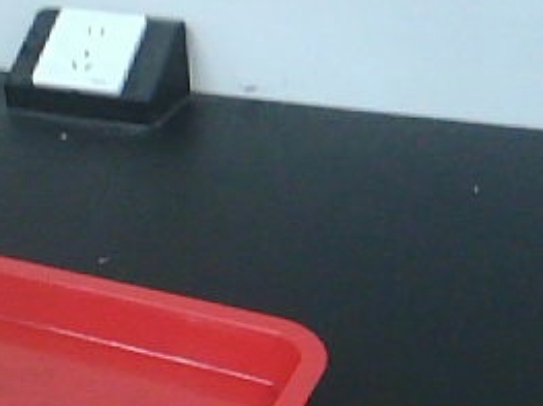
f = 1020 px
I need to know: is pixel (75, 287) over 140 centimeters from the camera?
no
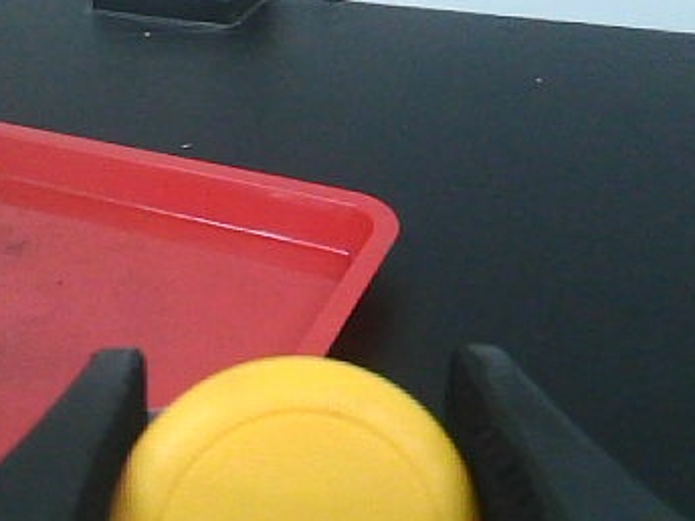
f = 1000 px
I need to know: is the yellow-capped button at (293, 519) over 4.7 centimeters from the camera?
yes
